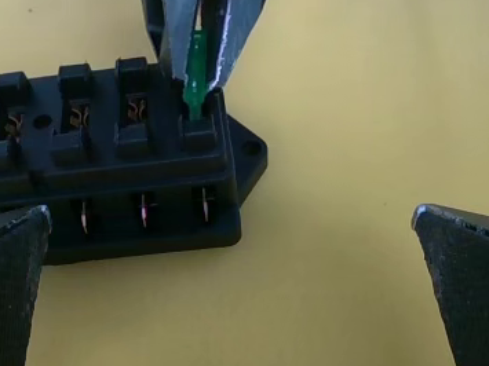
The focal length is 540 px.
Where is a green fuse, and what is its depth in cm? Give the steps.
Pixel: (197, 63)
Edge pixels: (195, 32), (195, 119)
Apparent size = 119 − 32 = 87 px
True size ≈ 1.9 cm
Distance from the camera = focal length × true size ÷ apparent size = 540 × 1.9 ÷ 87 = 11.8 cm
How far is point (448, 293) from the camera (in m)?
0.091
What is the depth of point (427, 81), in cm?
16.6
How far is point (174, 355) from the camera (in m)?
0.122
